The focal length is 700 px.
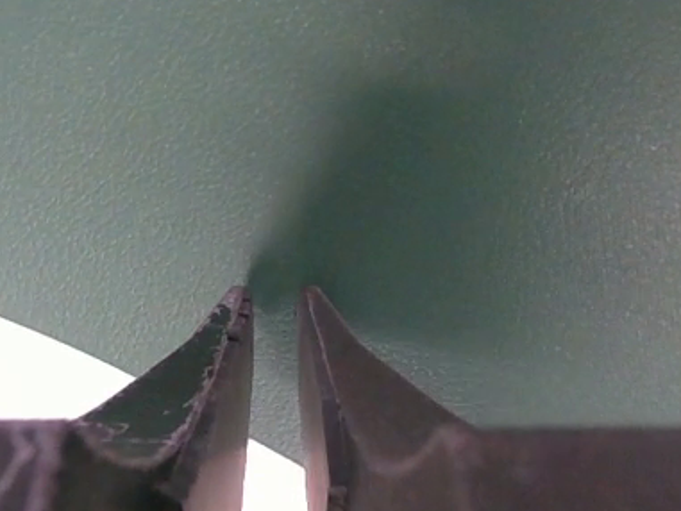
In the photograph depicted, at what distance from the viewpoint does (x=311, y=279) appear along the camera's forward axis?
5.85 inches

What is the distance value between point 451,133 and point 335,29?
0.03 meters

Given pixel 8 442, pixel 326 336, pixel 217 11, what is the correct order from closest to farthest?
pixel 8 442 < pixel 326 336 < pixel 217 11

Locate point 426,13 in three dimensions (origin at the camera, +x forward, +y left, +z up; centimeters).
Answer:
(12.9, -1.6, 4.5)

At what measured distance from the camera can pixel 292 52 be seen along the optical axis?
0.447 feet

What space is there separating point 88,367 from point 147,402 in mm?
97

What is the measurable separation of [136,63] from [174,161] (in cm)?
2.2

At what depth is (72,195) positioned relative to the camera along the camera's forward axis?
157 mm

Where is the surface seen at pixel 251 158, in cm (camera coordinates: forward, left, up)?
(14.4, 1.9, 2.0)

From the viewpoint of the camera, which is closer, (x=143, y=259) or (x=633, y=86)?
(x=633, y=86)

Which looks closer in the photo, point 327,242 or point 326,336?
point 326,336

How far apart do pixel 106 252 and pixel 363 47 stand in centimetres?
7.6

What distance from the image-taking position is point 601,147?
130 millimetres

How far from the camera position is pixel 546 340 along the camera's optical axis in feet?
0.46

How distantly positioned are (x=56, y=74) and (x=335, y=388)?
0.335ft

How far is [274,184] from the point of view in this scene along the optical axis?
0.14 meters

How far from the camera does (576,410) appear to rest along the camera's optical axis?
0.14 m

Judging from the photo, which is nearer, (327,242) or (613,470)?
(613,470)

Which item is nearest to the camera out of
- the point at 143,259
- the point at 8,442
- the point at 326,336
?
the point at 8,442

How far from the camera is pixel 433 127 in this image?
5.31 inches

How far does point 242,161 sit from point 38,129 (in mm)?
50

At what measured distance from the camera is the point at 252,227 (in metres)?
0.15

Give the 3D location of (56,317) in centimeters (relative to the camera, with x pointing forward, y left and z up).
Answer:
(16.8, 7.1, -1.5)
